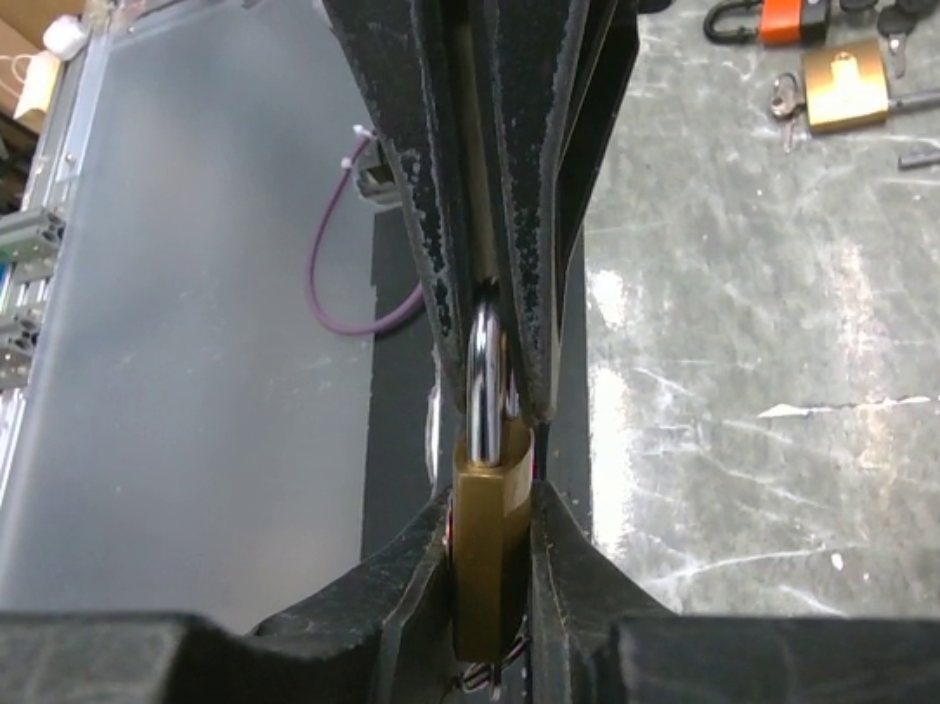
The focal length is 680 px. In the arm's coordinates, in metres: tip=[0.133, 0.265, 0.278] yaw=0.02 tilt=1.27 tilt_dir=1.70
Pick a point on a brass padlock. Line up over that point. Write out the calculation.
Brass padlock: at (493, 521)
Where the gripper would land: (674, 607)
Error right in the picture ~ 0.017 m, ignoring height (the point only appears left of the landing spot because of the viewpoint)
Error up in the picture ~ -0.015 m, ignoring height (the point only appears above the landing spot because of the viewpoint)
Picture right, in the arm's axes = (cos(yaw), sin(yaw)) = (cos(0.02), sin(0.02)) = (1.000, 0.020)
Picture up, in the arm's axes = (-sin(yaw), cos(yaw)) = (-0.020, 1.000)
Move = error right * picture right + error up * picture up = 0.017 * (1.000, 0.020) + (-0.015) * (-0.020, 1.000) = (0.017, -0.015) m
Target = tip + move = (0.133, 0.265) + (0.017, -0.015) = (0.150, 0.250) m
Distance to move = sqrt(0.017**2 + (-0.015)**2) = 0.023 m
Lined up already (within 0.02 m)? 0.023 >= 0.02, so no
